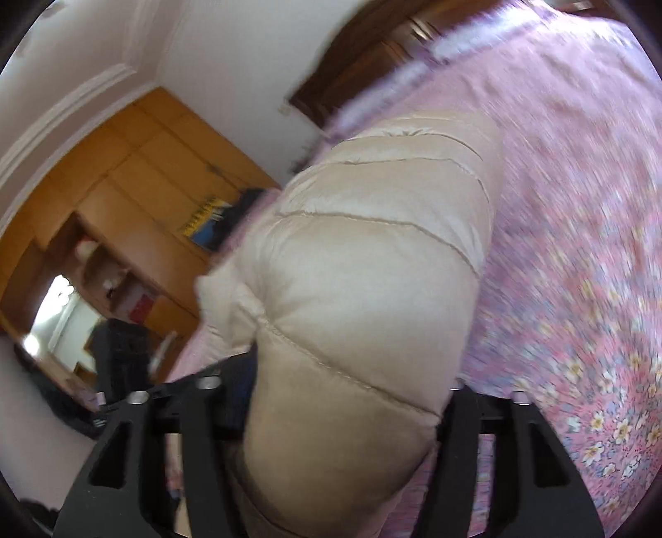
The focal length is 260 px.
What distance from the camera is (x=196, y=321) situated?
1.913 meters

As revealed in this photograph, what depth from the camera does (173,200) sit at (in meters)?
1.870

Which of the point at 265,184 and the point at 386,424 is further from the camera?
the point at 265,184

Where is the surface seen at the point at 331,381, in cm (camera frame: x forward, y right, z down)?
(7.7, 0.1, 3.6)

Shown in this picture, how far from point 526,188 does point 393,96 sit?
3.802 feet

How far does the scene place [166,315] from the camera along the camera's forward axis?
178.2 centimetres

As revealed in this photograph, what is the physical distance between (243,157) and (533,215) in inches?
107.82

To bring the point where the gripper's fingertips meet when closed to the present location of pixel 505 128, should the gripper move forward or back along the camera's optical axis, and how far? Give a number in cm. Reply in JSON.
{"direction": "forward", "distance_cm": 7.9}

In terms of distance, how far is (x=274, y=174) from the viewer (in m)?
2.523

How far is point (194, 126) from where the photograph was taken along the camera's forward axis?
6.796 feet

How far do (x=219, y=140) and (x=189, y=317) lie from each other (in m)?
1.778

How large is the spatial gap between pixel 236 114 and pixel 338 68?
115.6cm

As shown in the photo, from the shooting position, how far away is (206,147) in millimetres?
2134

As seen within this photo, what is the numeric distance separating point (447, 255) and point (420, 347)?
0.121ft

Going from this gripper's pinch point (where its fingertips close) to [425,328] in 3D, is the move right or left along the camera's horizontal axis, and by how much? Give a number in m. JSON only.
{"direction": "right", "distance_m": 0.032}

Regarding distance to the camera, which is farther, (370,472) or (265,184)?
(265,184)

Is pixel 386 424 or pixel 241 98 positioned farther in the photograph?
pixel 241 98

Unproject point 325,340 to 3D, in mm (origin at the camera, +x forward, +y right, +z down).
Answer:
(82, -1, 23)

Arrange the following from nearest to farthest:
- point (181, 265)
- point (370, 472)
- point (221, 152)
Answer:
point (370, 472)
point (181, 265)
point (221, 152)

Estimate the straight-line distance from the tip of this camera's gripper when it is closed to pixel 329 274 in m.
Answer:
0.053

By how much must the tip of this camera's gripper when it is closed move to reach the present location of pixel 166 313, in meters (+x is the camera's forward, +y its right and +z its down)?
(1.655, -1.334, 0.309)

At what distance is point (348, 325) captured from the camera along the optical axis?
8.2 cm

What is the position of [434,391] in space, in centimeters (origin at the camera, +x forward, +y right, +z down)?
(7.7, 3.7, 4.2)

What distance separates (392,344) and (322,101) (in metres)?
1.991

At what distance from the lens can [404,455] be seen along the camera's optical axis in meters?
0.070

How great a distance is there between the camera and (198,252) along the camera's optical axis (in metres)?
1.955

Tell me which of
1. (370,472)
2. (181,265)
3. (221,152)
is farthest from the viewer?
(221,152)
